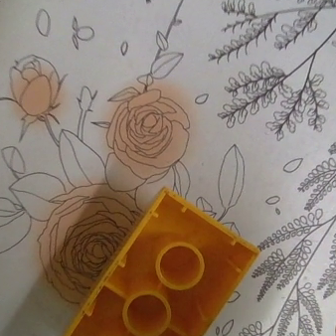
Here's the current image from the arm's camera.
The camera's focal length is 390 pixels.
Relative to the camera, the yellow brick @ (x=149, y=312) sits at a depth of 11 cm.
